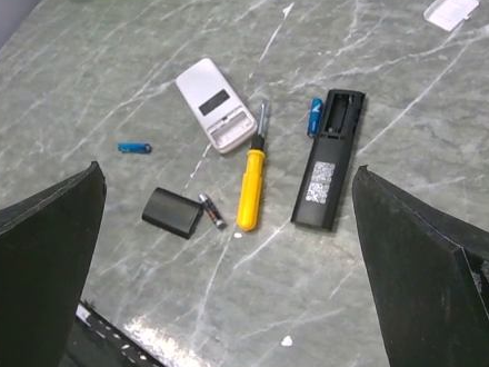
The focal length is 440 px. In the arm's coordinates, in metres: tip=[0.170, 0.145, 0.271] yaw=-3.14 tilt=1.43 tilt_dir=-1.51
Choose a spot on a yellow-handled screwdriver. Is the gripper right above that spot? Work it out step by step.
Yellow-handled screwdriver: pixel (251, 187)
Where the gripper would land: (358, 303)
Offset right in the picture ~ -0.088 m
Offset up in the picture ~ 0.111 m
Picture right, in the arm's axes = (cos(yaw), sin(yaw)) = (cos(-3.14), sin(-3.14)) = (-1.000, -0.002)
Picture up, in the arm's axes = (-sin(yaw), cos(yaw)) = (0.002, -1.000)
Move = offset right * picture right + offset up * picture up = -0.088 * (-1.000, -0.002) + 0.111 * (0.002, -1.000) = (0.088, -0.111) m
Target = tip + move = (0.170, 0.145) + (0.088, -0.111) = (0.258, 0.034) m
Length of the move = sqrt(0.088**2 + (-0.111)**2) = 0.142 m
Lined up (within 0.02 m)? 0.142 >= 0.02, so no
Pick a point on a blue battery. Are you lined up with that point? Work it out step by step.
Blue battery: pixel (316, 107)
Where the gripper would land: (358, 303)
Offset right in the picture ~ -0.018 m
Offset up in the picture ~ 0.194 m
Picture right, in the arm's axes = (cos(yaw), sin(yaw)) = (cos(-3.14), sin(-3.14)) = (-1.000, -0.002)
Picture up, in the arm's axes = (-sin(yaw), cos(yaw)) = (0.002, -1.000)
Move = offset right * picture right + offset up * picture up = -0.018 * (-1.000, -0.002) + 0.194 * (0.002, -1.000) = (0.018, -0.194) m
Target = tip + move = (0.170, 0.145) + (0.018, -0.194) = (0.188, -0.049) m
Length of the move = sqrt(0.018**2 + (-0.194)**2) = 0.195 m
Lined up (within 0.02 m)? 0.195 >= 0.02, so no
